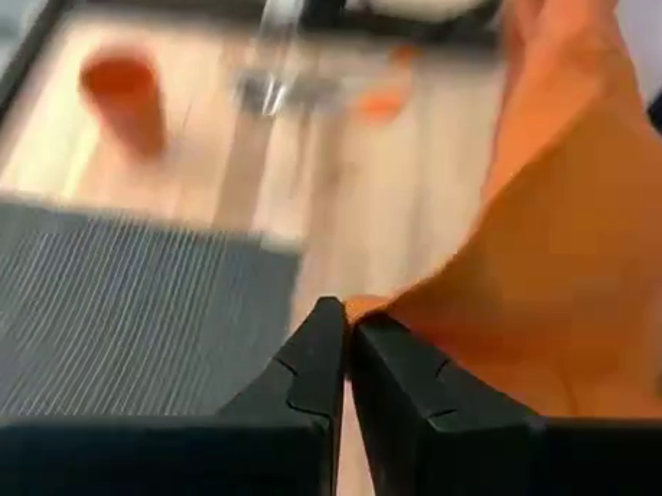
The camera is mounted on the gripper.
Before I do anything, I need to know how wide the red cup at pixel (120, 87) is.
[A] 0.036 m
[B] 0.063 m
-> B
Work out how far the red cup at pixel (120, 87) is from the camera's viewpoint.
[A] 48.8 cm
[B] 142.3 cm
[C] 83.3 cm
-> A
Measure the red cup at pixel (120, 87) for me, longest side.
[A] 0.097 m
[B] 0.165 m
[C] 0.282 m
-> A
